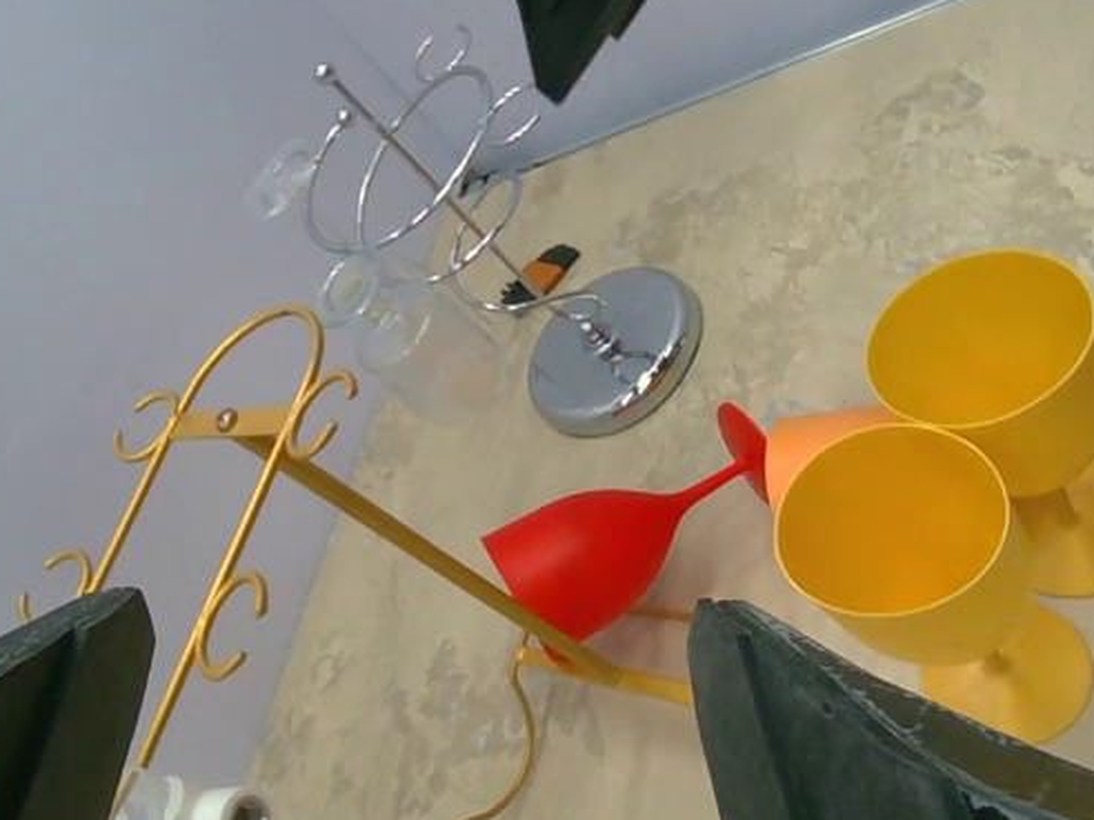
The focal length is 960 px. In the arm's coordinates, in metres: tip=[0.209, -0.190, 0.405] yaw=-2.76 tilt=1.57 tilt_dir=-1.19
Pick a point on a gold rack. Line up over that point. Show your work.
Gold rack: at (259, 425)
Going straight down, the gripper lands: below the image
Offset right in the image ≈ -0.129 m
Offset up in the image ≈ 0.159 m
Image right, in the arm's axes = (cos(yaw), sin(yaw)) = (cos(-2.76), sin(-2.76)) = (-0.928, -0.372)
Image up, in the arm's axes = (-sin(yaw), cos(yaw)) = (0.372, -0.928)
Move = offset right × image right + offset up × image up = -0.129 × (-0.928, -0.372) + 0.159 × (0.372, -0.928) = (0.179, -0.100) m
New position = tip + move = (0.209, -0.190) + (0.179, -0.100) = (0.388, -0.290) m
Distance to move = √(0.179² + (-0.100)²) = 0.205 m
Already lined up (within 0.02 m)? 0.205 ≥ 0.02, so no
